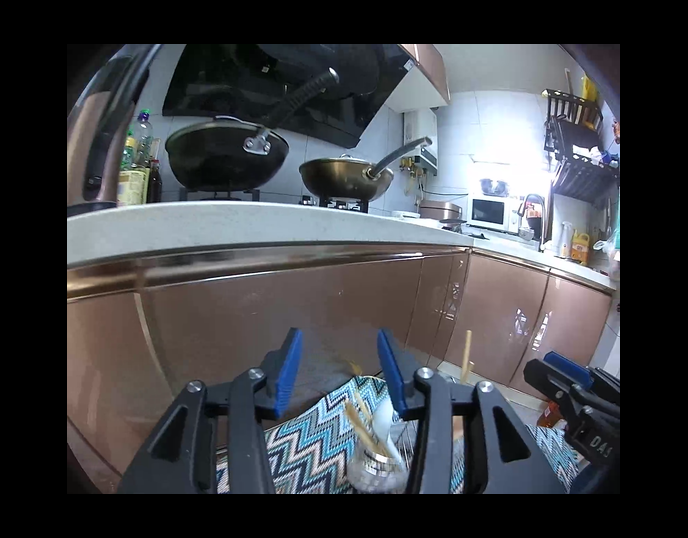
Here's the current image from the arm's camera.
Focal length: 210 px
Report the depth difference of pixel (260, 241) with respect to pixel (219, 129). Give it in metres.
-0.050
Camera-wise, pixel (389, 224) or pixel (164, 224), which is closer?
pixel (164, 224)
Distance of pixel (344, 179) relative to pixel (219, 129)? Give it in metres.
0.385
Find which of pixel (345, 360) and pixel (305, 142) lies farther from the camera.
pixel (305, 142)
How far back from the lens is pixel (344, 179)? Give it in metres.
0.579
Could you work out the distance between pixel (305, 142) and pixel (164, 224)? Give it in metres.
0.851
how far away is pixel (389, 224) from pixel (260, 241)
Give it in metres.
0.240
